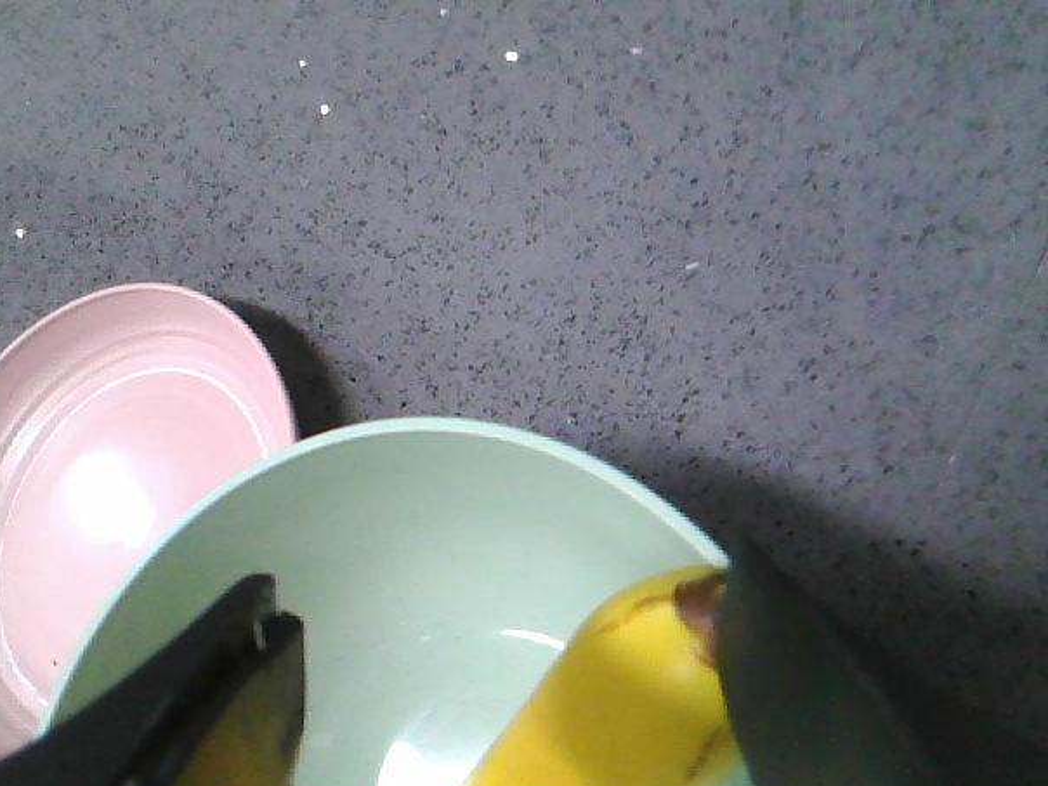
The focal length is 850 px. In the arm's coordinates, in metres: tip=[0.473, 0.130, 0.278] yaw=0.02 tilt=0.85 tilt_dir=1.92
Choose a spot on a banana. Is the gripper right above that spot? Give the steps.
Banana: pixel (634, 713)
Going straight down, the gripper lands at: (590, 665)
Gap right in the picture: about 0.007 m
Gap up in the picture: about -0.008 m
Picture right, in the arm's axes = (cos(yaw), sin(yaw)) = (cos(0.02), sin(0.02)) = (1.000, 0.020)
Picture up, in the arm's axes = (-sin(yaw), cos(yaw)) = (-0.020, 1.000)
Move = gap right * picture right + gap up * picture up = 0.007 * (1.000, 0.020) + (-0.008) * (-0.020, 1.000) = (0.007, -0.008) m
Goal = tip + move = (0.473, 0.130) + (0.007, -0.008) = (0.480, 0.122) m
Length of the move = sqrt(0.007^2 + (-0.008)^2) = 0.011 m
Lined up (within 0.02 m)? 0.011 < 0.02, so yes
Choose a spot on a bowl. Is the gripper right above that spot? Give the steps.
Bowl: pixel (405, 521)
Going straight down, the gripper lands at: (590, 665)
Gap right in the picture: about -0.061 m
Gap up in the picture: about 0.046 m
Picture right, in the arm's axes = (cos(yaw), sin(yaw)) = (cos(0.02), sin(0.02)) = (1.000, 0.020)
Picture up, in the arm's axes = (-sin(yaw), cos(yaw)) = (-0.020, 1.000)
Move = gap right * picture right + gap up * picture up = -0.061 * (1.000, 0.020) + 0.046 * (-0.020, 1.000) = (-0.062, 0.045) m
Goal = tip + move = (0.473, 0.130) + (-0.062, 0.045) = (0.411, 0.175) m
Length of the move = sqrt((-0.062)^2 + 0.045^2) = 0.077 m
Lined up (within 0.02 m)? 0.077 >= 0.02, so no
